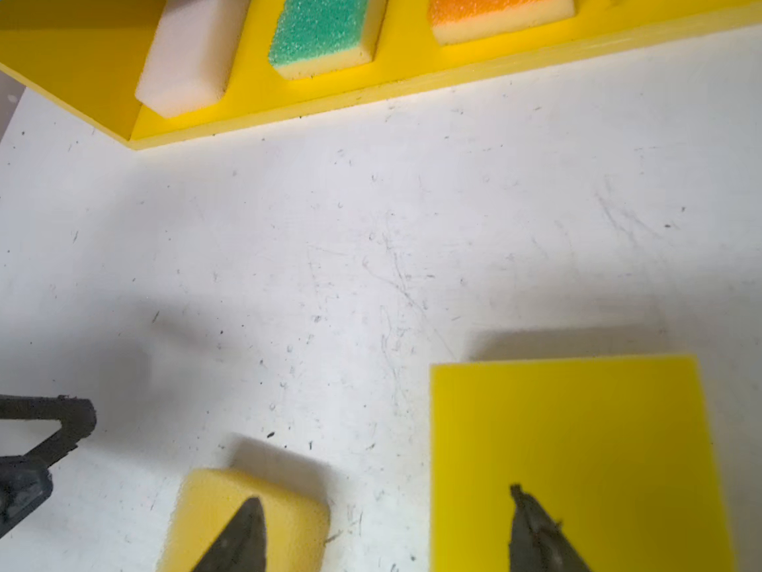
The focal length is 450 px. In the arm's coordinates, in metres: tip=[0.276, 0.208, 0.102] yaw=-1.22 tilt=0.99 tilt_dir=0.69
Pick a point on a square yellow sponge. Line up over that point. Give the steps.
Square yellow sponge: at (614, 421)
Spot straight below the gripper: (472, 505)
Offset right in the image ~ 0.046 m
Offset up in the image ~ 0.021 m
Image right, in the arm's axes = (cos(yaw), sin(yaw)) = (cos(-1.22), sin(-1.22)) = (0.344, -0.939)
Image up, in the arm's axes = (-sin(yaw), cos(yaw)) = (0.939, 0.344)
Move = offset right * image right + offset up * image up = 0.046 * (0.344, -0.939) + 0.021 * (0.939, 0.344) = (0.036, -0.036) m
New position = tip + move = (0.276, 0.208) + (0.036, -0.036) = (0.312, 0.172) m
Distance to move = sqrt(0.036**2 + (-0.036)**2) = 0.051 m
Lined up before moving (within 0.02 m)? 0.051 >= 0.02, so no
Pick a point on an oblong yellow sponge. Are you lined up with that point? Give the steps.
Oblong yellow sponge: at (298, 517)
Spot straight below the gripper: (472, 505)
Offset right in the image ~ -0.076 m
Offset up in the image ~ -0.005 m
Image right, in the arm's axes = (cos(yaw), sin(yaw)) = (cos(-1.22), sin(-1.22)) = (0.344, -0.939)
Image up, in the arm's axes = (-sin(yaw), cos(yaw)) = (0.939, 0.344)
Move = offset right * image right + offset up * image up = -0.076 * (0.344, -0.939) + (-0.005) * (0.939, 0.344) = (-0.031, 0.070) m
New position = tip + move = (0.276, 0.208) + (-0.031, 0.070) = (0.245, 0.278) m
Distance to move = sqrt((-0.031)**2 + 0.070**2) = 0.077 m
Lined up (within 0.02 m)? 0.077 >= 0.02, so no
